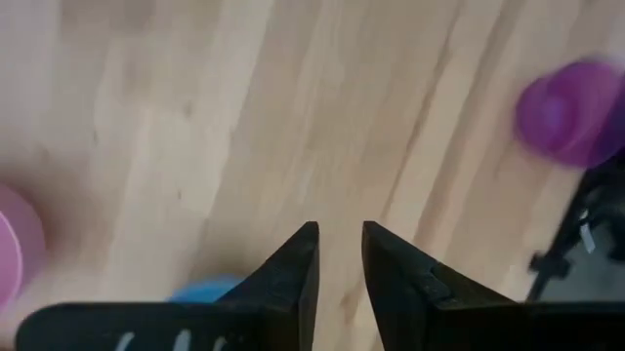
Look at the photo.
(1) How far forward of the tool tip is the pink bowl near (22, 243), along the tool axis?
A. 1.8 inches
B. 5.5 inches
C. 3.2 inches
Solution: B. 5.5 inches
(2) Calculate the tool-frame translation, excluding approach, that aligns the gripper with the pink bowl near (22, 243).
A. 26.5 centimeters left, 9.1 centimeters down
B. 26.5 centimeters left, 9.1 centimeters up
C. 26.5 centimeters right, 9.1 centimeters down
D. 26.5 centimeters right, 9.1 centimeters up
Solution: A. 26.5 centimeters left, 9.1 centimeters down
